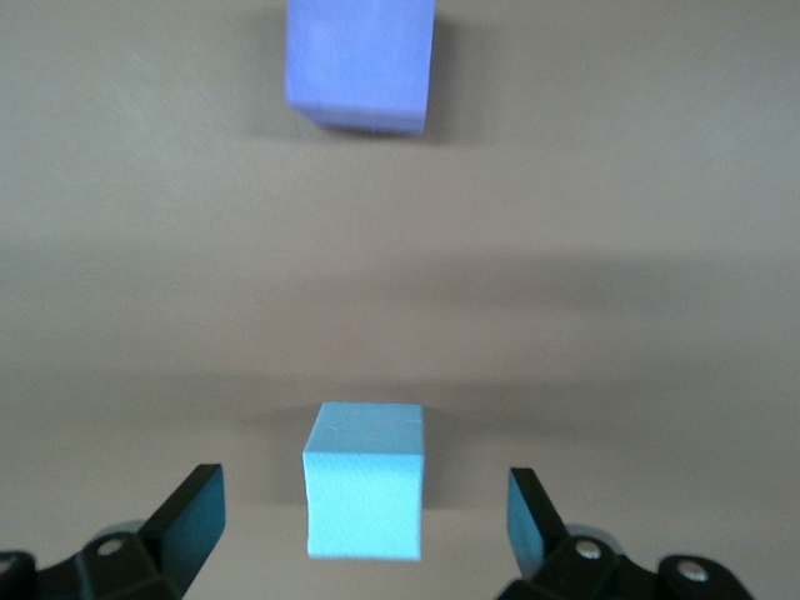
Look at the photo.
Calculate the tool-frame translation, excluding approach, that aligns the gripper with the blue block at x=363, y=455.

0.8cm left and 2.4cm down.

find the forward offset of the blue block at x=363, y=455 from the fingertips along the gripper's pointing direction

7.1cm.

